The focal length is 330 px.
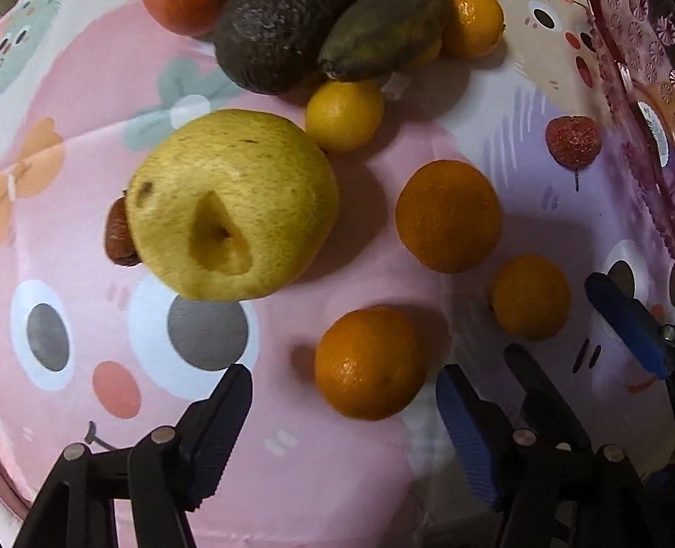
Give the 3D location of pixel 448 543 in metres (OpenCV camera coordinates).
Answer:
(0.077, 0.186, 0.163)

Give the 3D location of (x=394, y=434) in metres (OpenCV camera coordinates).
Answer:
(0.029, 0.081, 0.153)

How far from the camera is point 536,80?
146 mm

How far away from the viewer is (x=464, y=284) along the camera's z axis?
0.493ft

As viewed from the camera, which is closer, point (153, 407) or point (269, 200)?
point (269, 200)

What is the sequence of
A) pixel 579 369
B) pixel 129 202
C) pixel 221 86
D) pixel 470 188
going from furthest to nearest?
pixel 579 369 → pixel 221 86 → pixel 470 188 → pixel 129 202

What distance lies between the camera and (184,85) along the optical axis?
13.4cm

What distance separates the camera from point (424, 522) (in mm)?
160

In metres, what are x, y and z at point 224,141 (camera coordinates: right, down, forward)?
(-0.031, -0.037, 0.083)

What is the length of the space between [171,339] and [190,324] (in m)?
0.01

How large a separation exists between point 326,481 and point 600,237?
0.701 ft

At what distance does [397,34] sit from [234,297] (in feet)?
0.33

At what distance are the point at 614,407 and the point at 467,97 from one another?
0.23 m

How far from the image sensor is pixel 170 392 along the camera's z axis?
0.14 metres

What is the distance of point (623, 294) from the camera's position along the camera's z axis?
0.10 meters

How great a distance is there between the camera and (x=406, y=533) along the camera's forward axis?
16.0 cm

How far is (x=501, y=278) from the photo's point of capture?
0.442ft

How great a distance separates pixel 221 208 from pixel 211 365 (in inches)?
3.42

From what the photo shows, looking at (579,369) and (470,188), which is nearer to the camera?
(470,188)

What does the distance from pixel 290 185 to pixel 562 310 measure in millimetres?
124

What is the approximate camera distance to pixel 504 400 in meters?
0.16

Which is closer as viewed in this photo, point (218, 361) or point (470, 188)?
point (470, 188)

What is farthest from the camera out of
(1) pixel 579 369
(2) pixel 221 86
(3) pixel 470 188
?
(1) pixel 579 369
